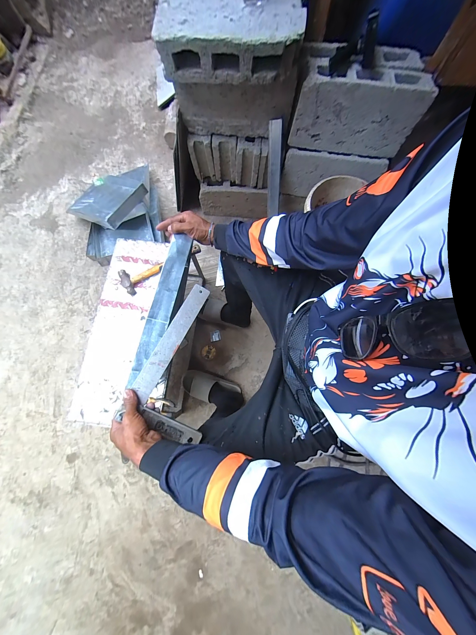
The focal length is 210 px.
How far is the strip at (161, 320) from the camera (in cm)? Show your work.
Opposite edges: (180, 235), (132, 388)
Actual size ~ 38.4 cm
Size in the image = sqrt((180 - 132)**2 + (388 - 235)**2) = 160 px
Depth = focal length * actual size / size in the image = 210 * 38.4 / 160 = 50.4 cm
